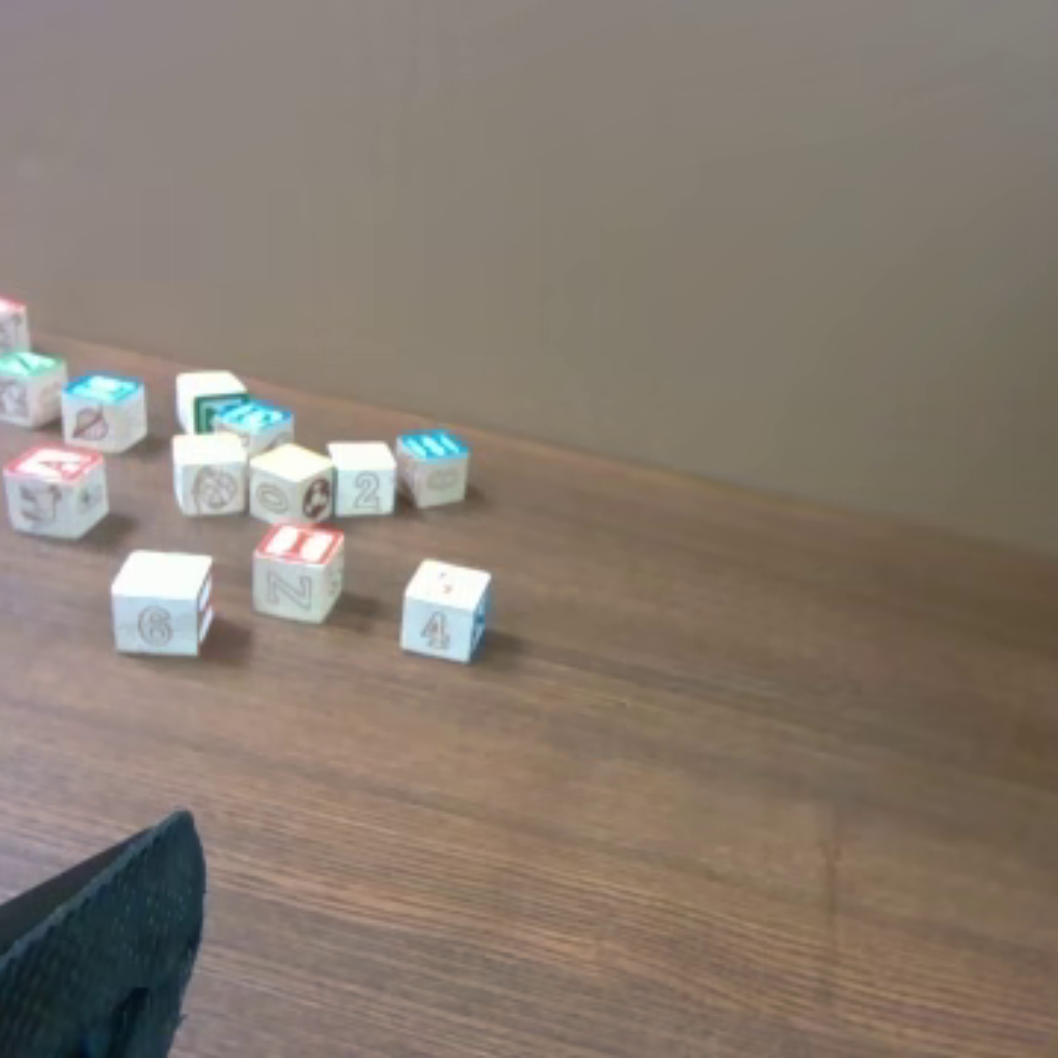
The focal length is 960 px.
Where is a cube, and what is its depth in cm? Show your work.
Position in the image: (160, 586)
Edge pixels: (163, 553), (163, 653)
Size in the image = 653 − 553 = 100 px
Real size ≈ 3.9 cm
Depth = focal length × real size ÷ size in the image = 960 × 3.9 ÷ 100 = 37.4 cm
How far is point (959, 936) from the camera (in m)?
0.329
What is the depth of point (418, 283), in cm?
59.7
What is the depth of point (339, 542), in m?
0.417
